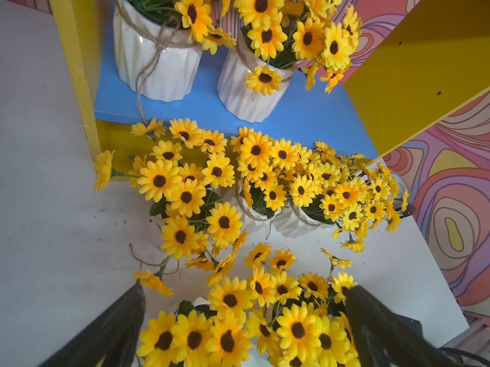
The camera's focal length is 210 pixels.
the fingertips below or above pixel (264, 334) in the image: Above
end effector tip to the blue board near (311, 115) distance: 35.1 cm
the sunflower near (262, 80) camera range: 19.9 cm
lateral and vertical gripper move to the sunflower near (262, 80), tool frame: Right: 1.8 cm; up: 7.9 cm
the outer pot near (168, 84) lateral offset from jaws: Left: 8.5 cm
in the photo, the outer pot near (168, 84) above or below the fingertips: Above
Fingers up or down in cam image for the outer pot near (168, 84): Up
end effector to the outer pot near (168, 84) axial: 18.9 cm
